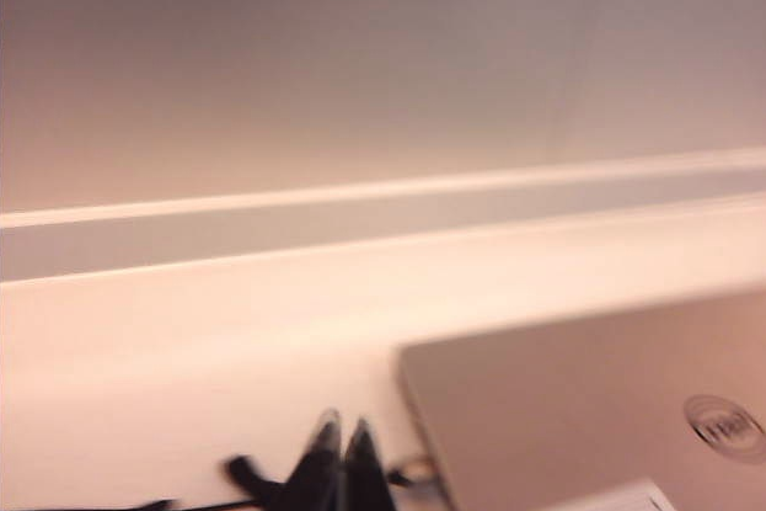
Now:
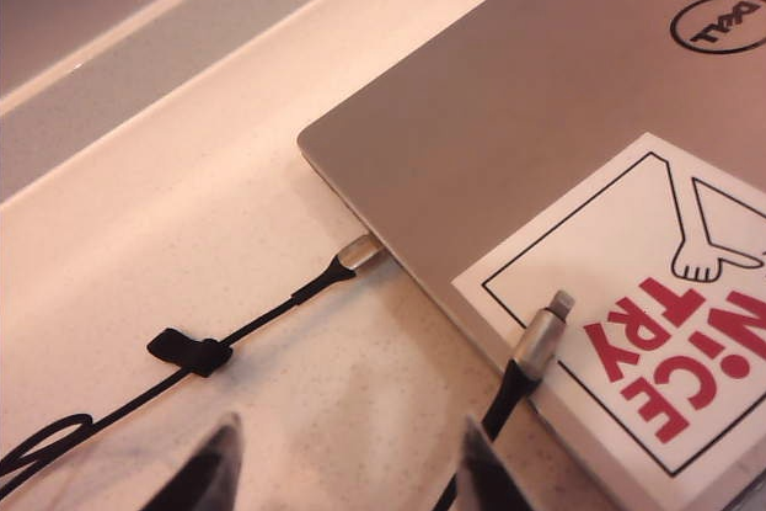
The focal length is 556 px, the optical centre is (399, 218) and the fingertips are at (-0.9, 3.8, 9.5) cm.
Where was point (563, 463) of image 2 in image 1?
out of view
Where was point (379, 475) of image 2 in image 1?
out of view
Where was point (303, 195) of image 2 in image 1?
[378, 391]
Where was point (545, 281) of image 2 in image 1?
out of view
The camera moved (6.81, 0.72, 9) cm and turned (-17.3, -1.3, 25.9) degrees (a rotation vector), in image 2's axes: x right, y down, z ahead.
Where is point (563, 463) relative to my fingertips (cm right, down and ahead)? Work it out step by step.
Match in image 1: out of view, so can't triangulate
Depth ≈ 16.3 cm
Right of the camera = (x - centre x) × depth / focal length = (563 - 399) × 16.3 / 556 = 4.8 cm
Down from the camera = (y - centre y) × depth / focal length = (463 - 218) × 16.3 / 556 = 7.2 cm
Offset = (right, down, depth) - fingertips = (4.8, 7.2, 16.3) - (-0.9, 3.8, 9.5) = (5.7, 3.4, 6.8) cm
Would closing now pinch that exact spot? no
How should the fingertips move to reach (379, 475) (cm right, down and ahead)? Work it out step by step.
Match in image 1: out of view, so can't triangulate
Depth ≈ 17.9 cm
Right of the camera = (x - centre x) × depth / focal length = (379 - 399) × 17.9 / 556 = -0.6 cm
Down from the camera = (y - centre y) × depth / focal length = (475 - 218) × 17.9 / 556 = 8.3 cm
Offset = (right, down, depth) - fingertips = (-0.6, 8.3, 17.9) - (-0.9, 3.8, 9.5) = (0.3, 4.5, 8.4) cm
Would closing now pinch that exact spot? no
